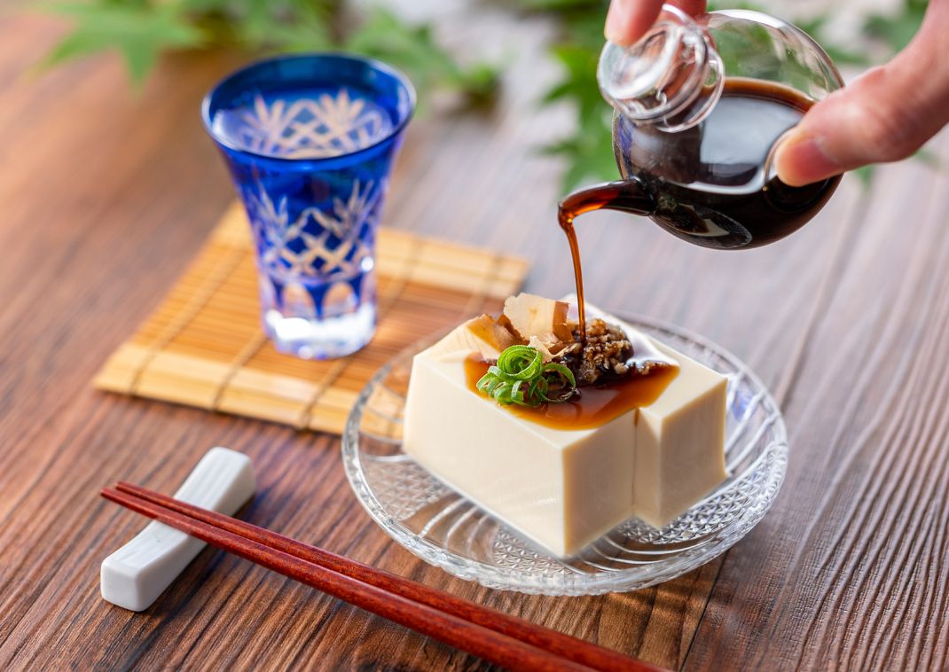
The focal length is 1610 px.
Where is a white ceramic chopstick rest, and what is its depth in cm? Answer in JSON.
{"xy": [172, 544], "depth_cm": 48.8}
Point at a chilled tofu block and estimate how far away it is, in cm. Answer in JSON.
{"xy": [559, 457], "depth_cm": 47.4}
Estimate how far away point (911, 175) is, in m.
0.69
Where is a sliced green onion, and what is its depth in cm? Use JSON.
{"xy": [527, 378], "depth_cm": 48.5}
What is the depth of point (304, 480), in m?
0.53
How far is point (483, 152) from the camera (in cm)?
71.8
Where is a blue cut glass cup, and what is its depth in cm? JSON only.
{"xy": [312, 188], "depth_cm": 55.0}
